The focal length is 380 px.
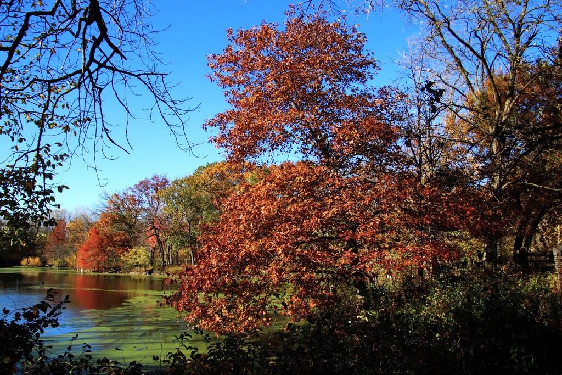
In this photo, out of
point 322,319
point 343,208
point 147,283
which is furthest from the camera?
point 147,283

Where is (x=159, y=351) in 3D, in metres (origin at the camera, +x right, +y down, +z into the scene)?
(-2.56, 3.45, 8.05)

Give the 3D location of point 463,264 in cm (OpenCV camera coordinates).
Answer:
(359, 151, 753)

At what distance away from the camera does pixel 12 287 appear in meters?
19.9

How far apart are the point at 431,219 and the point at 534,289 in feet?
8.32

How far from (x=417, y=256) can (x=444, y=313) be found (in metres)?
0.93

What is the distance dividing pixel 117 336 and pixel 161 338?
1.36m

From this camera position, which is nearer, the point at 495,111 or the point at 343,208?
the point at 343,208

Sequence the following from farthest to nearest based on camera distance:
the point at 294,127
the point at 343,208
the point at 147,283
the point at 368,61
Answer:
1. the point at 147,283
2. the point at 368,61
3. the point at 294,127
4. the point at 343,208

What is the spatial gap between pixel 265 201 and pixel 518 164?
5.77m

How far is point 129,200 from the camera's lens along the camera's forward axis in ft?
126

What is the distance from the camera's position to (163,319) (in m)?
12.1

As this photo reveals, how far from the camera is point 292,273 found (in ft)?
20.7

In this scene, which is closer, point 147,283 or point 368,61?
point 368,61

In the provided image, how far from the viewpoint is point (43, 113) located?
3143 millimetres

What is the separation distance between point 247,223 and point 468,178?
5.08 meters

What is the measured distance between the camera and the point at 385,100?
8.50 metres

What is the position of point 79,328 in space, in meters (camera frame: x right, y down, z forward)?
(-5.74, 4.01, 10.91)

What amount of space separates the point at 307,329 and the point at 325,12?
11.5 ft

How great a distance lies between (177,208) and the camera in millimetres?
30766

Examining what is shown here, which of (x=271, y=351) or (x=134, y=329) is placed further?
(x=134, y=329)

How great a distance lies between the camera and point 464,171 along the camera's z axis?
1057 cm

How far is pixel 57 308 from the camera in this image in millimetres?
4781
